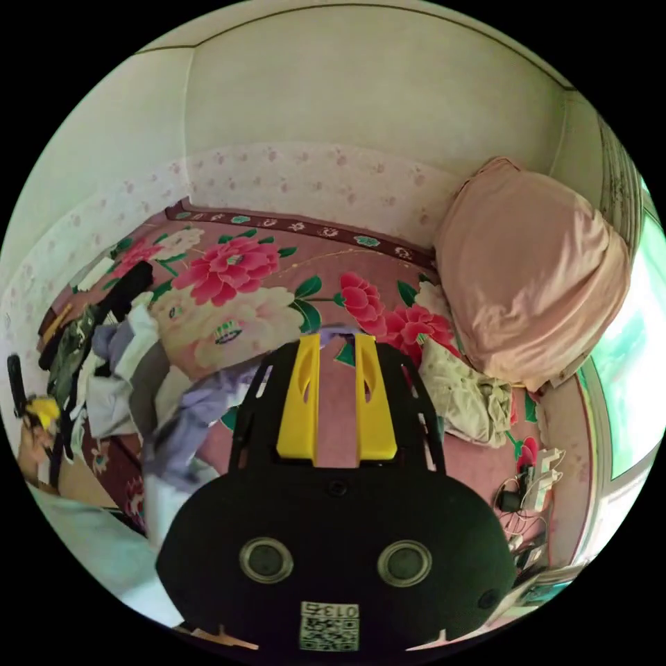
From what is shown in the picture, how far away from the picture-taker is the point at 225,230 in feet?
3.583

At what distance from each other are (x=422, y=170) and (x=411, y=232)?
17.43 inches

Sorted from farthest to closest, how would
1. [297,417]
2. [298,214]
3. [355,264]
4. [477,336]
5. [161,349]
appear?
[298,214]
[355,264]
[477,336]
[161,349]
[297,417]

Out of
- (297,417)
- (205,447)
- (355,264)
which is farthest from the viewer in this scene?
(355,264)

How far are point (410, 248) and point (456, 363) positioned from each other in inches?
37.53

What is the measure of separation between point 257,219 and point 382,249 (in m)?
0.946

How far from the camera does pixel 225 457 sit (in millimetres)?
387

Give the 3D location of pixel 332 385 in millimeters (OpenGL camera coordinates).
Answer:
(-8, -142, -565)

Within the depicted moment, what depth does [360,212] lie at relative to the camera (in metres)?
1.202

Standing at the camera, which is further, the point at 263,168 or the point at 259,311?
the point at 263,168

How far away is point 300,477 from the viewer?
0.047 metres

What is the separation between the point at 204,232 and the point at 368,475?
1.586m

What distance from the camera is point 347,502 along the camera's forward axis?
0.135ft

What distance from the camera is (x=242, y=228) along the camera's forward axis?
44.13 inches

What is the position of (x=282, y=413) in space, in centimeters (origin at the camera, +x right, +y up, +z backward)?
(-2.1, -3.0, -7.1)

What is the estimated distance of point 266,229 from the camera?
3.732ft

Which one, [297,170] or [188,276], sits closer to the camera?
[188,276]

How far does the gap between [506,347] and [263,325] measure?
914 millimetres

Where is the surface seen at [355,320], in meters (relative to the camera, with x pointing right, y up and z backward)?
(0.077, 0.066, -0.734)

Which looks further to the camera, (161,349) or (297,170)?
(297,170)

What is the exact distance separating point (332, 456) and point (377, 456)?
17.96 inches

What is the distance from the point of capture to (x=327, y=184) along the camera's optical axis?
3.616ft

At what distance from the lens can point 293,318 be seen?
0.697 m
